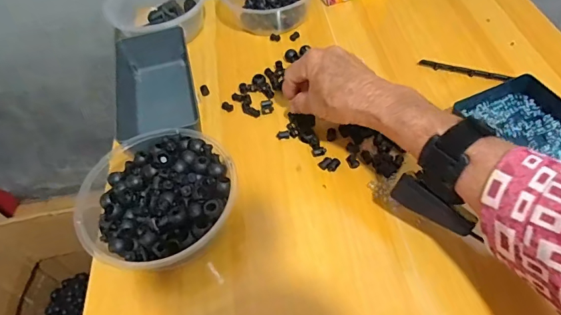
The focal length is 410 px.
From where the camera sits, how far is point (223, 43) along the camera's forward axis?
1.959 feet

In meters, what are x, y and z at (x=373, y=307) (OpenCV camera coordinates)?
(0.079, 0.127, 0.359)

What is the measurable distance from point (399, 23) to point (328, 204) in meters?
0.318

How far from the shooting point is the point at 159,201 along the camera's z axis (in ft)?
1.242

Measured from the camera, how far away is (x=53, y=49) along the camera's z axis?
70.3 cm

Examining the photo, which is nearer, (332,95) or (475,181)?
(475,181)

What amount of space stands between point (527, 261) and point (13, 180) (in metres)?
1.124

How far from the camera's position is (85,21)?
67.4cm

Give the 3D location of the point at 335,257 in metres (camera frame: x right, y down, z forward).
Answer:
(0.051, 0.092, 0.389)

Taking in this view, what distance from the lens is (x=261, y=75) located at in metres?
0.533

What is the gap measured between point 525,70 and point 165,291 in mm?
485

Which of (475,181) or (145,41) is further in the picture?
(145,41)

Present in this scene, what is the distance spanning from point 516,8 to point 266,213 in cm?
47.5

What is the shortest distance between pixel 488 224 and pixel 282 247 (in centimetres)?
18.5

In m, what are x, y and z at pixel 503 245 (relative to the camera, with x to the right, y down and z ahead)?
(0.158, 0.062, 0.293)

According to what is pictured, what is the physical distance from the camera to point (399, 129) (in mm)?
341

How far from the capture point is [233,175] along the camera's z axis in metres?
0.393

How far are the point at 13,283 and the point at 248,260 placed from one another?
1.937 feet

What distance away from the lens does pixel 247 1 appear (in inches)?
24.84

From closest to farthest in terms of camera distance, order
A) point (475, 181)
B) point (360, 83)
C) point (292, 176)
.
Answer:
point (475, 181) → point (360, 83) → point (292, 176)

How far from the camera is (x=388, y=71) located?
0.531 meters

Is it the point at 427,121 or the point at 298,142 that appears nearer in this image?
the point at 427,121

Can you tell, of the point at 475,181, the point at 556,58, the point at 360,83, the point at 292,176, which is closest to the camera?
the point at 475,181
